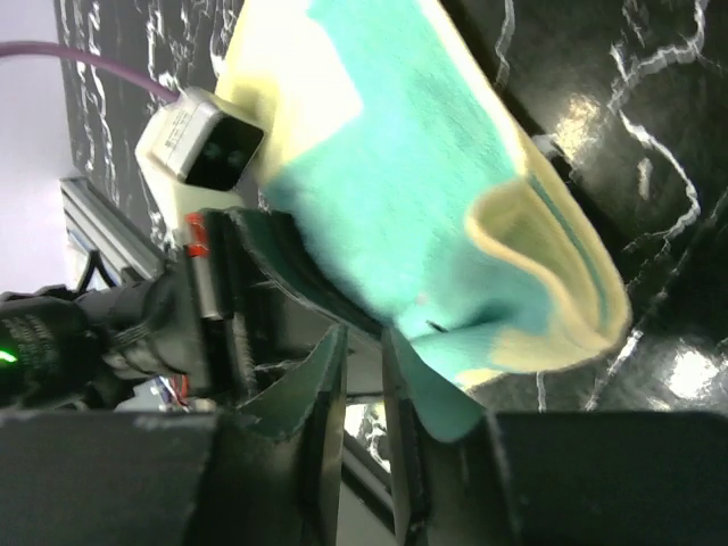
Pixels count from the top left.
- If I'm looking through this camera, how far away is the spot at pixel (61, 319)?
- 8.4 in
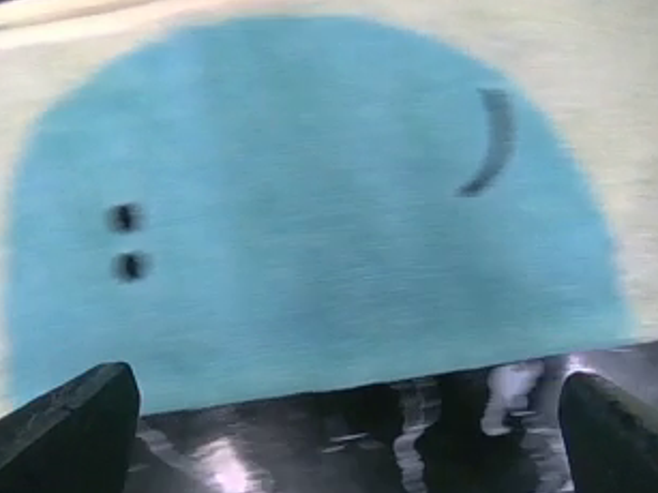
- If I'm looking through this camera, how far away is the spot at pixel (648, 348)?
- 9.0 in
